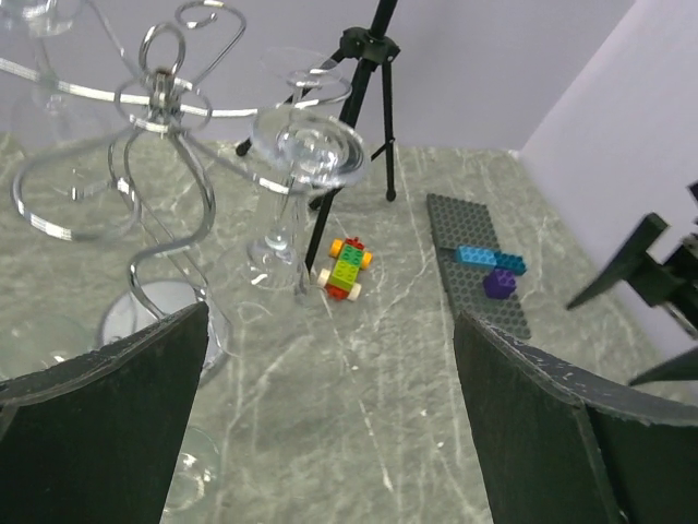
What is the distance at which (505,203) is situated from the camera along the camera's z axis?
2.949 feet

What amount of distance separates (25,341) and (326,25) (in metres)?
0.590

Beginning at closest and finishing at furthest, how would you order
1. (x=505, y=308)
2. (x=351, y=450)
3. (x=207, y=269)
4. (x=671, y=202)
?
(x=351, y=450) < (x=207, y=269) < (x=505, y=308) < (x=671, y=202)

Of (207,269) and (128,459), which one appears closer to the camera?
(128,459)

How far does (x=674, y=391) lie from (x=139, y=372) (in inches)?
35.09

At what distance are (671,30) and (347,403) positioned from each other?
0.847m

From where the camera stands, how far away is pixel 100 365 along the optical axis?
9.1cm

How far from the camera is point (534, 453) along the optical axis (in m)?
0.084

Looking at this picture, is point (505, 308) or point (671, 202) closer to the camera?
point (505, 308)

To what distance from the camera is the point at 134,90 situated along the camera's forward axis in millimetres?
266

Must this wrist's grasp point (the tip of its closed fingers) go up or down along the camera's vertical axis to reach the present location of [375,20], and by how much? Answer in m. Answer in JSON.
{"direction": "up", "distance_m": 0.288}

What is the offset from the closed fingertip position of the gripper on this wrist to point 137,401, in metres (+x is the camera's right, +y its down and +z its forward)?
(-0.043, 0.014, -0.050)

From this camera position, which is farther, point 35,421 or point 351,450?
point 351,450

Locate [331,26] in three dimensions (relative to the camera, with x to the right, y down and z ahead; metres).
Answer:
(-0.026, -0.372, 0.664)

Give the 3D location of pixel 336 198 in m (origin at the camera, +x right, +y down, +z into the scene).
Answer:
(-0.019, -0.116, 0.744)

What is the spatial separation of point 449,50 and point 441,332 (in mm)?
502

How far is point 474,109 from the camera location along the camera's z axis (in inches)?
35.35

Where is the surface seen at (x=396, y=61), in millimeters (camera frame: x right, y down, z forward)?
(86, -357, 748)

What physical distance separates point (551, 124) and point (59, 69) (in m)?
0.950

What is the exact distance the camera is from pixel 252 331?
54.7 cm

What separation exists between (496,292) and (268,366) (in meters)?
0.372

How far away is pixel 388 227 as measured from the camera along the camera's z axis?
0.742m

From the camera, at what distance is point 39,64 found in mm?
567

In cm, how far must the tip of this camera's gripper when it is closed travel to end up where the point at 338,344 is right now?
43.5

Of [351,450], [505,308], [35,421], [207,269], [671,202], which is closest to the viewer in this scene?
[35,421]

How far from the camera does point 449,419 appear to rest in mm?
560

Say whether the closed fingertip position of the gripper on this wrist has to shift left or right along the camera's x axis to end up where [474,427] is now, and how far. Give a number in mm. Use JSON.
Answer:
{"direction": "right", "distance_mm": 43}
